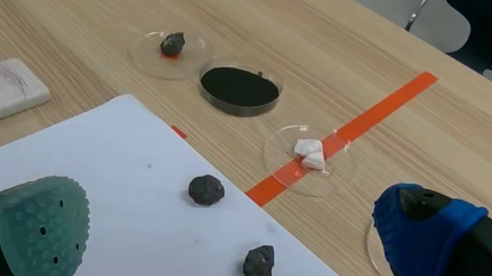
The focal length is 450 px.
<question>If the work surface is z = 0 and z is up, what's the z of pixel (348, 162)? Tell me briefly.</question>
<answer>Its height is 0 mm.</answer>
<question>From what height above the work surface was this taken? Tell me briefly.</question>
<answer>The camera is at 303 mm.</answer>
